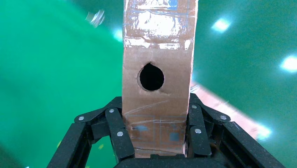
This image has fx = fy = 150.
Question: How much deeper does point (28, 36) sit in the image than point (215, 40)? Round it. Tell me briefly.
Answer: 8 centimeters.

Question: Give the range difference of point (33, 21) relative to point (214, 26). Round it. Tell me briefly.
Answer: Roughly 9 centimeters farther from the camera.

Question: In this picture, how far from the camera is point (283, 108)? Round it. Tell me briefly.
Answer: Roughly 44 centimeters from the viewpoint.

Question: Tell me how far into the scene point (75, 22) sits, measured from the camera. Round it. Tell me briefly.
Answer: Looks like 58 centimeters.

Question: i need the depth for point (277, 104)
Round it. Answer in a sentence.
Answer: That's 45 centimeters.

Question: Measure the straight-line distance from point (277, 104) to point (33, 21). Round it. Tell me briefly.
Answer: Close to 89 centimeters.

